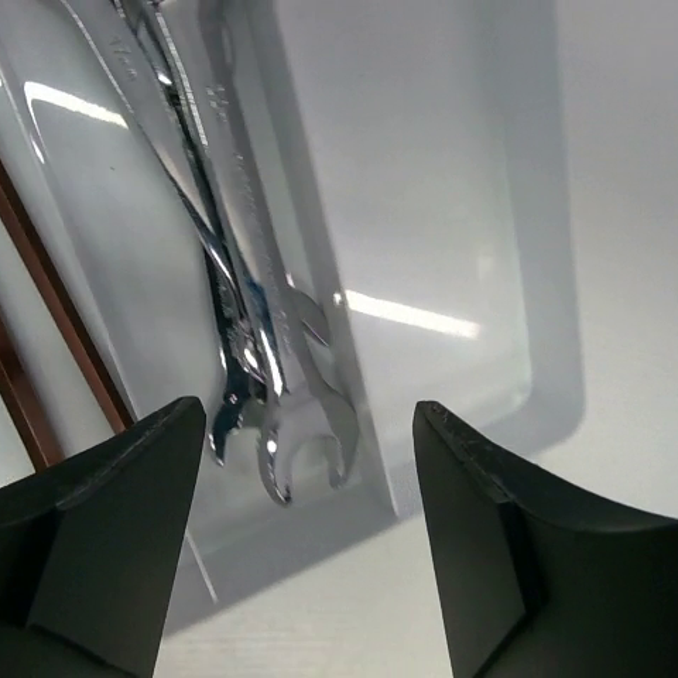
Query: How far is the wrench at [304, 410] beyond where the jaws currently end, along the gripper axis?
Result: About 4.5cm along the axis.
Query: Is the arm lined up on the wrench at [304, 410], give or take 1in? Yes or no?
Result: No
